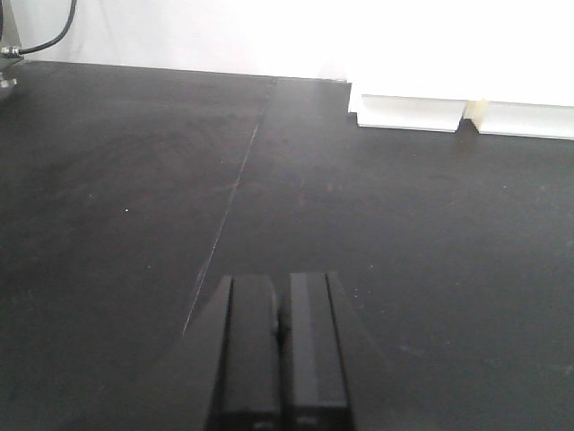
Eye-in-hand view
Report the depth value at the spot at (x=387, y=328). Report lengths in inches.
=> 12.1 in.
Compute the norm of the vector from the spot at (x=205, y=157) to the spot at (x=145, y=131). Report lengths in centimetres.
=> 10.8 cm.
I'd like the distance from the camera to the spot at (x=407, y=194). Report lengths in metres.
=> 0.457 m.
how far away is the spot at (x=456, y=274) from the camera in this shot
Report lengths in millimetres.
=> 357 mm.
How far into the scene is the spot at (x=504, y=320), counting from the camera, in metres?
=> 0.318 m.
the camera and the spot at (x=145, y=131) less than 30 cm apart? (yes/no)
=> No.
